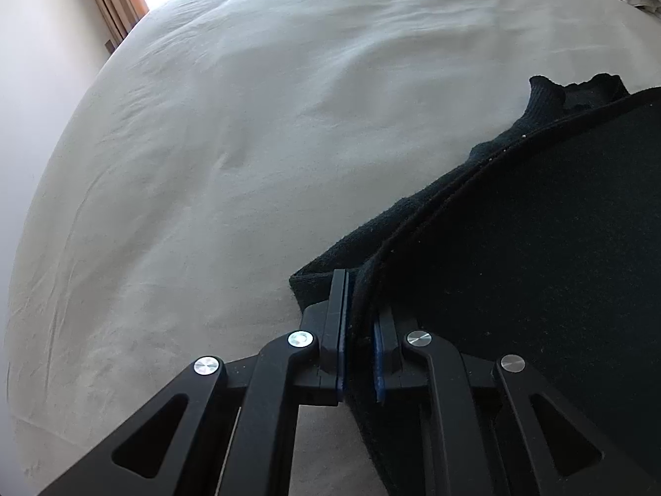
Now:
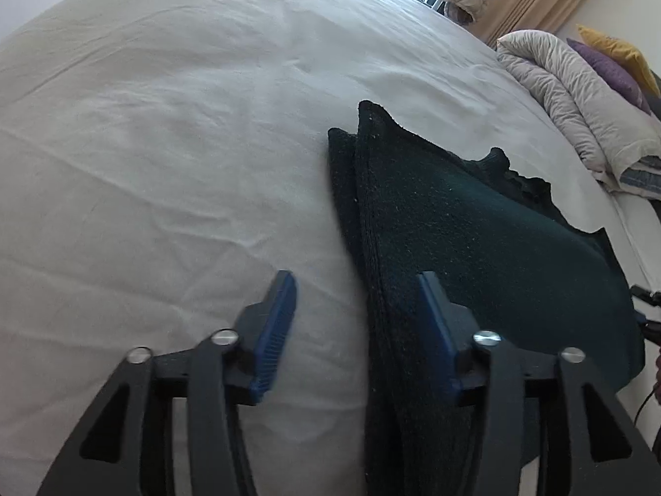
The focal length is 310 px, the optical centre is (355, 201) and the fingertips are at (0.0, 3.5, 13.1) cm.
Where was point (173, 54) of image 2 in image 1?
[107, 266]
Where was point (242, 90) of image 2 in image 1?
[179, 272]
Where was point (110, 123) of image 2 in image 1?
[105, 403]
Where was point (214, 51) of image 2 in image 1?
[139, 225]
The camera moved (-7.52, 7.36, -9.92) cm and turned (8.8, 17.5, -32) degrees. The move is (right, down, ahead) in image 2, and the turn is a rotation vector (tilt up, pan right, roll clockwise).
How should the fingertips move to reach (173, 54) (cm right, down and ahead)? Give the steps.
In image 1: (107, 266)
Lens distortion: too large to triangulate
Depth by eye ≈ 20.2 cm
Right of the camera ≈ -15.1 cm
Down from the camera ≈ -12.2 cm
From the fingertips = (right, down, depth) - fingertips = (-15.1, -12.2, 20.2) - (0.0, 3.5, 13.1) = (-15.1, -15.7, 7.1) cm
Would the fingertips close on that exact spot? no
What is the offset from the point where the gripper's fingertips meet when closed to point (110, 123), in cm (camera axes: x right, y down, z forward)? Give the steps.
In image 1: (105, 403)
Lens distortion: too large to triangulate
Depth by eye ≈ 13.7 cm
Right of the camera ≈ -14.7 cm
Down from the camera ≈ -4.7 cm
From the fingertips = (right, down, depth) - fingertips = (-14.7, -4.7, 13.7) - (0.0, 3.5, 13.1) = (-14.7, -8.2, 0.6) cm
Would the fingertips close on that exact spot? no
